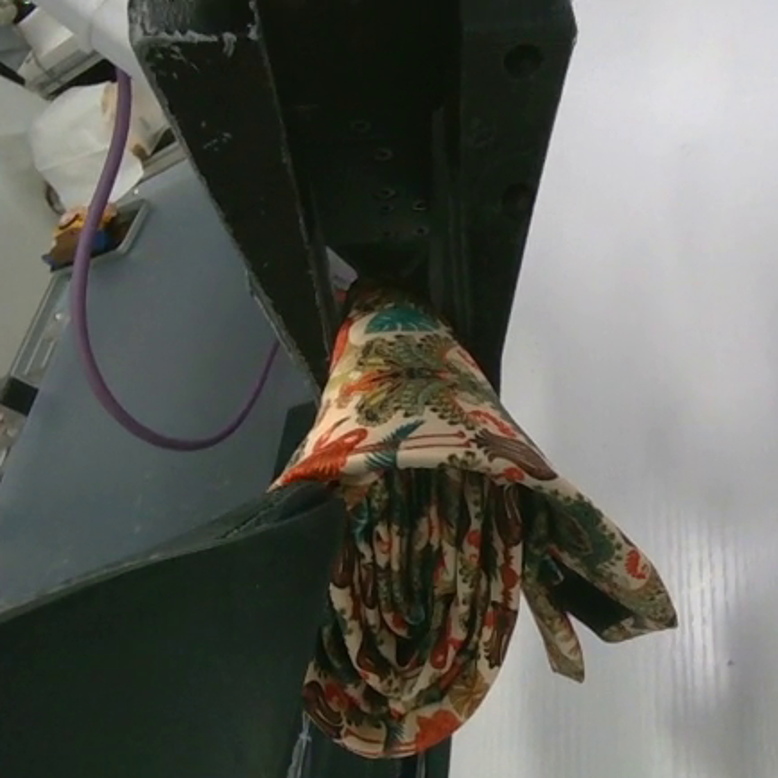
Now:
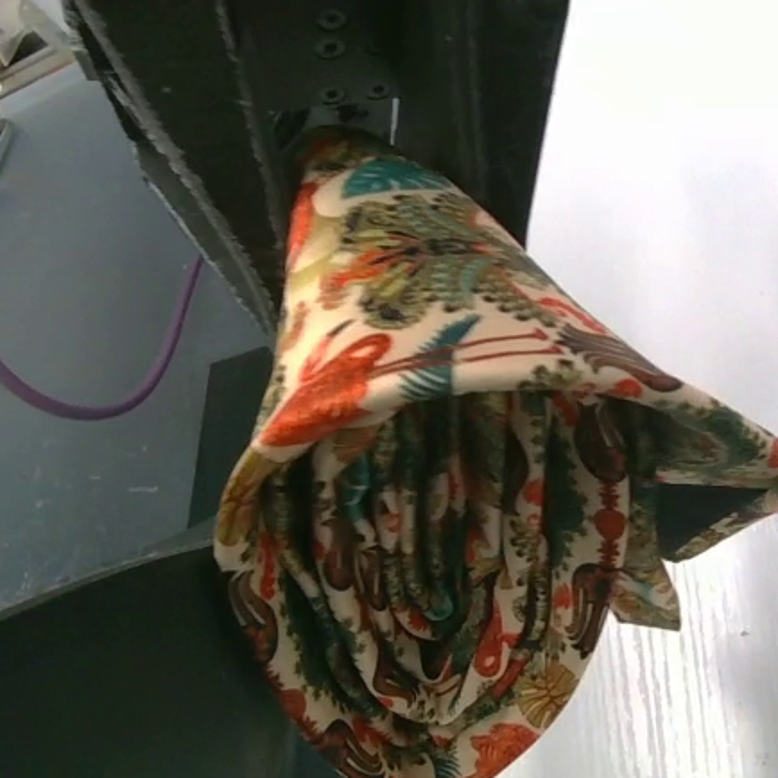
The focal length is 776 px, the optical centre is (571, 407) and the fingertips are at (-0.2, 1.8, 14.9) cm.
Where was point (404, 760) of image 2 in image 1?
[364, 722]
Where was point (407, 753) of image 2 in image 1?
[369, 718]
